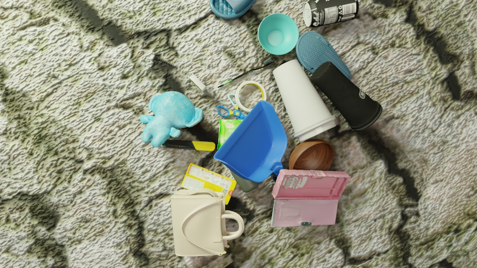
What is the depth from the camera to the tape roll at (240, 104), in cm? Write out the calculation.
Edges: (236, 103), (262, 85)
True size across the line of sight ≈ 9.5 cm
Size in pixels = √((262 - 236)² + (103 - 85)²) = 32 px
Focal length ≈ 340 px
Depth = focal length · true size / size in pixels = 340 · 9.5 / 32 = 100.9 cm
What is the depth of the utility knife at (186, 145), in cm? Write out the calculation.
Edges: (163, 143), (215, 147)
True size across the line of sight ≈ 15.6 cm
Size in pixels = √((215 - 163)² + (147 - 143)²) = 52 px
Depth = focal length · true size / size in pixels = 340 · 15.6 / 52 = 102.0 cm
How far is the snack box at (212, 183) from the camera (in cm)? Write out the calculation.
Edges: (184, 174), (232, 193)
True size across the line of sight ≈ 15.4 cm
Size in pixels = √((232 - 184)² + (193 - 174)²) = 52 px
Depth = focal length · true size / size in pixels = 340 · 15.4 / 52 = 100.7 cm
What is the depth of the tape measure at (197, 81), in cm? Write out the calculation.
Edges: (190, 75), (204, 90)
True size across the line of sight ≈ 6.1 cm
Size in pixels = √((204 - 190)² + (90 - 75)²) = 21 px
Depth = focal length · true size / size in pixels = 340 · 6.1 / 21 = 98.8 cm
